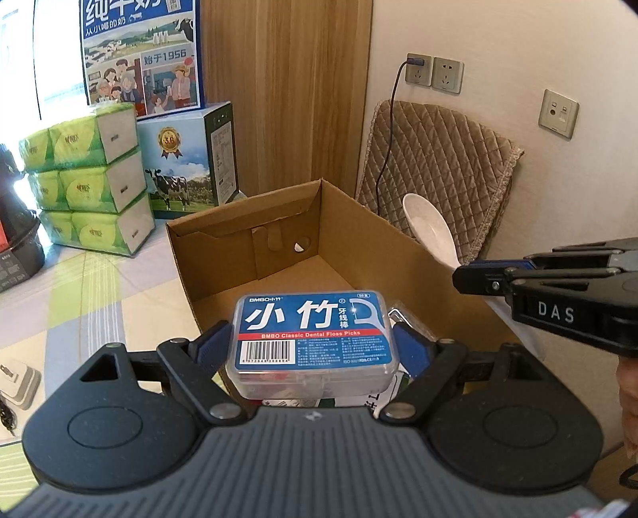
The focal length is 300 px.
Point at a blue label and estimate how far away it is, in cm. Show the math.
Location: (313, 330)
Opposite edges: (238, 334), (385, 328)
Size in the image = √((385 − 238)² + (334 − 328)²) = 147 px
Actual size ≈ 7.3 cm
Depth = focal length × actual size ÷ size in the image = 300 × 7.3 ÷ 147 = 14.9 cm
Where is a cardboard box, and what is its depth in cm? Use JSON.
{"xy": [306, 238], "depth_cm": 43.6}
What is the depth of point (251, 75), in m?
0.583
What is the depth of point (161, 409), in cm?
5.6
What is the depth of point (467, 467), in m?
0.038
